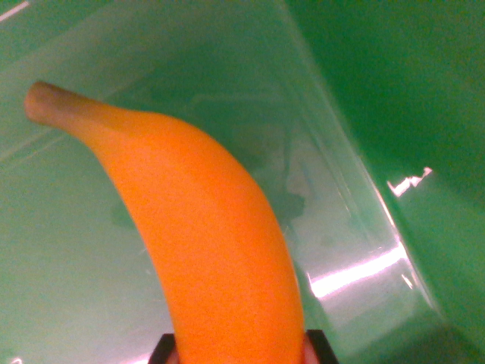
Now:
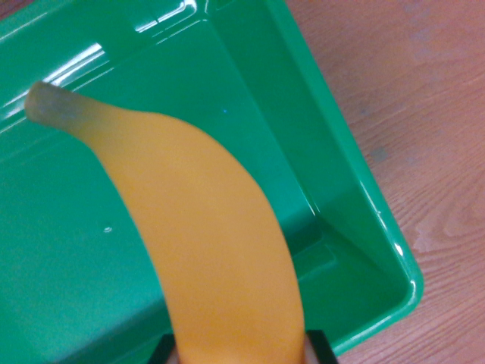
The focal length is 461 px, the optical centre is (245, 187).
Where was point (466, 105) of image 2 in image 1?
out of view
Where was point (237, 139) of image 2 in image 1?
[294, 174]
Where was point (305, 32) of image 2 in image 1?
out of view
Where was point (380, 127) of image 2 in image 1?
out of view
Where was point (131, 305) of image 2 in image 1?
out of view
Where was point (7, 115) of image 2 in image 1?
out of view
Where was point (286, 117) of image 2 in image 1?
[446, 132]
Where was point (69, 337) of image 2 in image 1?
out of view
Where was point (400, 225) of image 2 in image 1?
out of view
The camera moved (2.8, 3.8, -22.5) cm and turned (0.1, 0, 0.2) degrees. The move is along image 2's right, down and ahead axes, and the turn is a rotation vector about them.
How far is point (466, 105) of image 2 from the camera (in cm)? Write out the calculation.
In image 1: out of view, so can't triangulate
Depth ≈ 44.9 cm
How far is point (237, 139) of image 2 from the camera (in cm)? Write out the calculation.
In image 1: (294, 174)
Lens distortion: small
Corrected for the turn = (294, 174) rotated by (-0.1, 0, -0.2) degrees = (294, 175)
Shift in x = 294 - 237 = 57 px
Pixels from centre = 294 - 245 = 49 px
Depth = (focal length * move right - pixels from centre * move ahead) / shift = (461 * 2.8 - 49 * (-22.5)) / 57 = (1290.8 - (-1102.5)) / 57 = 2393.3 / 57 = 42.0 cm
